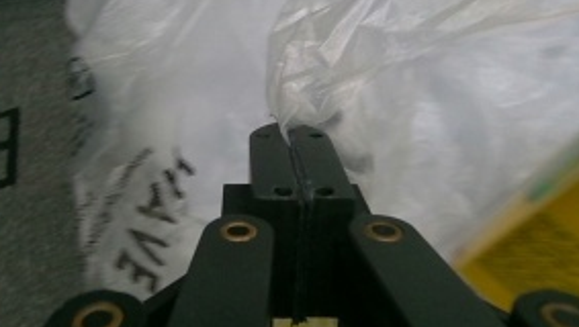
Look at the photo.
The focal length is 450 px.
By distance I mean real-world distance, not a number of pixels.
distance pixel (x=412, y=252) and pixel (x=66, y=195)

899mm.

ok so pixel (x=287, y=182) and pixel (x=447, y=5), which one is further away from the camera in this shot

Pixel (x=447, y=5).

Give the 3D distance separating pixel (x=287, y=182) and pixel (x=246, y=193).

8mm.

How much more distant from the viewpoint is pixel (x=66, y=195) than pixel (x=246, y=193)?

755mm.

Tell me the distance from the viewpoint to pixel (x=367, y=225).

77mm.

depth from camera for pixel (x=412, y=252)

71mm.

